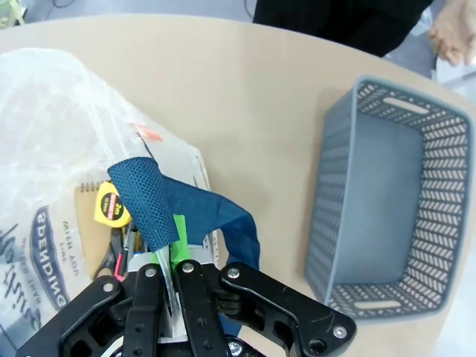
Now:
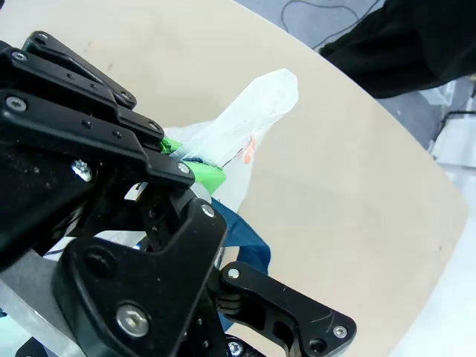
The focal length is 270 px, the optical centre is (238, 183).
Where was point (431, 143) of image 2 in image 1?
[433, 73]
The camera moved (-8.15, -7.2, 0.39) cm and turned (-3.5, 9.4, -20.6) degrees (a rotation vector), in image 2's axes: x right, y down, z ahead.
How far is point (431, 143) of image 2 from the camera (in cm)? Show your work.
Match in image 1: (433, 73)
Lens distortion: too large to triangulate
Depth by eye ≈ 139.8 cm
